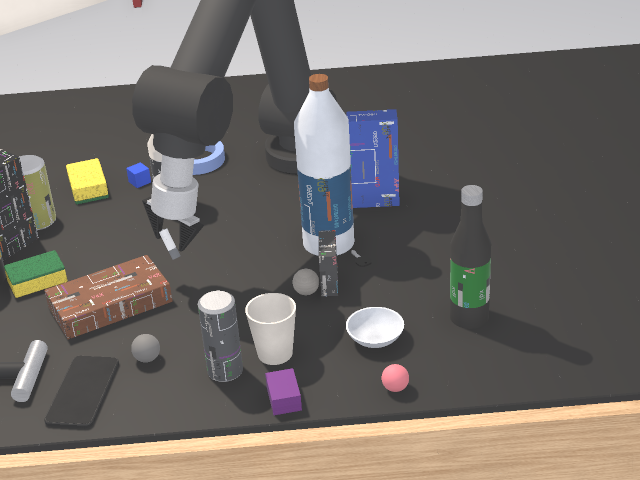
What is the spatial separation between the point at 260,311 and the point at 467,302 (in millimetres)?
312

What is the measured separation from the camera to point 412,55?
162.85 inches

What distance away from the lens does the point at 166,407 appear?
168.2 cm

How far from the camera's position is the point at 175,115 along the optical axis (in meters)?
1.707

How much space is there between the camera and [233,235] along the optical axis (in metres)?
2.037

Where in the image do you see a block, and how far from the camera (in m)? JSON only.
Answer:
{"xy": [283, 391], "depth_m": 1.653}

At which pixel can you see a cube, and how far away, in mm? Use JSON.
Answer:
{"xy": [138, 175], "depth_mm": 2174}

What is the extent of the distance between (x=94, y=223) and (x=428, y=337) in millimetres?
674

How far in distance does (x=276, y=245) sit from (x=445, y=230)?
0.957 ft

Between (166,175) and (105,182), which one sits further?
(105,182)

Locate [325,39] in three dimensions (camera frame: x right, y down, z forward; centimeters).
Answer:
(2.0, -73.5, 428.7)

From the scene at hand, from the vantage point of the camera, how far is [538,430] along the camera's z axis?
128.0cm

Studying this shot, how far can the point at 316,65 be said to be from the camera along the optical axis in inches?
161.96

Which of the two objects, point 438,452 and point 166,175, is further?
point 166,175

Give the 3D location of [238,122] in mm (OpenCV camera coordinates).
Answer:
(-165, -238, 2374)

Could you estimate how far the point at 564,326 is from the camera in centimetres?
178.2

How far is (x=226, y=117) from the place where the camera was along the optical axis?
5.803 ft

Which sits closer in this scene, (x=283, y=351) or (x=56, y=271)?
(x=283, y=351)

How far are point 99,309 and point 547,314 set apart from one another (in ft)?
2.282
